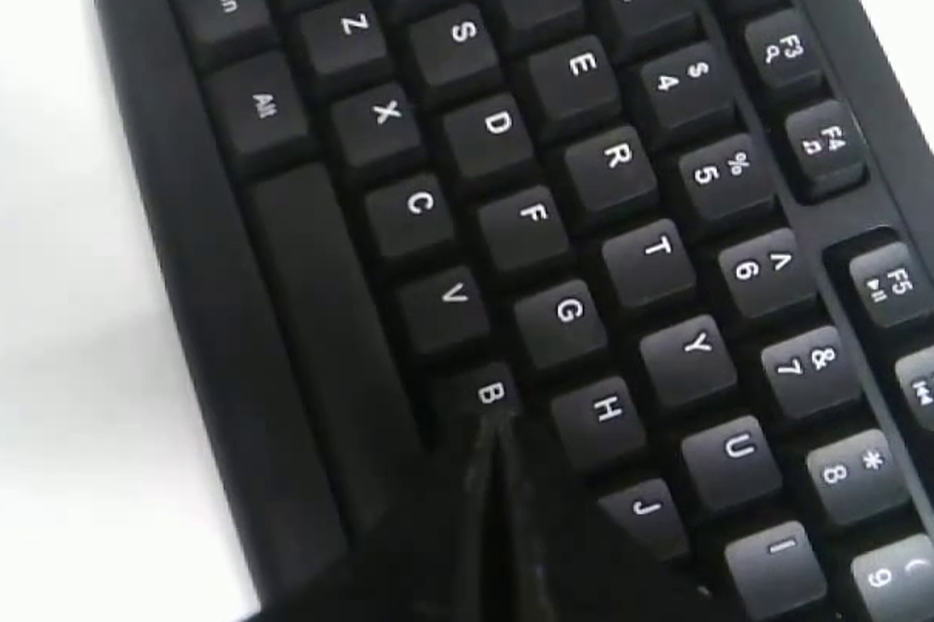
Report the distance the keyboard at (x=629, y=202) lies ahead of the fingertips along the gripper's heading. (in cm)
Estimated 3.6 centimetres.
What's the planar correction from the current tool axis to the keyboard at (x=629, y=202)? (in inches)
It's 1.0 inches to the right and 1.6 inches up.
